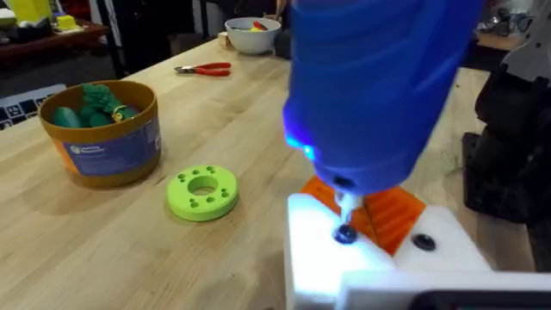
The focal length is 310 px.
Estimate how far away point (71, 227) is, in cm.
36.0
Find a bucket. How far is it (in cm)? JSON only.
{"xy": [108, 139], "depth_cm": 36.3}
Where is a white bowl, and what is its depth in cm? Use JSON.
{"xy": [251, 34], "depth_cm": 80.1}
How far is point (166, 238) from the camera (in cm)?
35.3
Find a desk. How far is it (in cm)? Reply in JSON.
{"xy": [130, 232], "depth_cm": 35.7}
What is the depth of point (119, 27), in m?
2.437
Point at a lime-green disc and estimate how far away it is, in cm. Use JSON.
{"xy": [204, 191], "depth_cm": 41.1}
